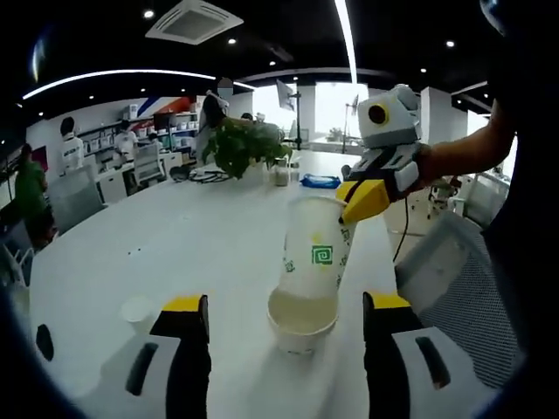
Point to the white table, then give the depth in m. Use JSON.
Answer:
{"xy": [175, 236], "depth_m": 0.453}

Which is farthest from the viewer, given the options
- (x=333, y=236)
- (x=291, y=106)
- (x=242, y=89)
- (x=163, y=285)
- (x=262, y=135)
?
(x=242, y=89)

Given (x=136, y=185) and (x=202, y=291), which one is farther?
(x=136, y=185)

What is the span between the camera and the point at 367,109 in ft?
0.593

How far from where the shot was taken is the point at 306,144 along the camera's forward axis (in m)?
3.752

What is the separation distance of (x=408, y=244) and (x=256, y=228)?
6.167ft

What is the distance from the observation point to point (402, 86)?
6.08 inches

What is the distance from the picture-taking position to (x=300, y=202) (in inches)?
6.11

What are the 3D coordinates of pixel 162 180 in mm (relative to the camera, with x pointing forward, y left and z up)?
(2483, 1965, 480)

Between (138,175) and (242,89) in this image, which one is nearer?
(138,175)

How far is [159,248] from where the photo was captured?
1.302ft

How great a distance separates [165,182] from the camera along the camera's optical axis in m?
0.984

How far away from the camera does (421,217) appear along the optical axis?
2.164m

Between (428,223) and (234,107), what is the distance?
6455mm

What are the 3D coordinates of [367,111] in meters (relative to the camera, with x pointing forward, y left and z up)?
(0.182, -0.098, 0.117)

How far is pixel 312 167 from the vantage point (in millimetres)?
1201

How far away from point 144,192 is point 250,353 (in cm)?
100.9

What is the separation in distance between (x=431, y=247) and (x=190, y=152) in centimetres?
560.9
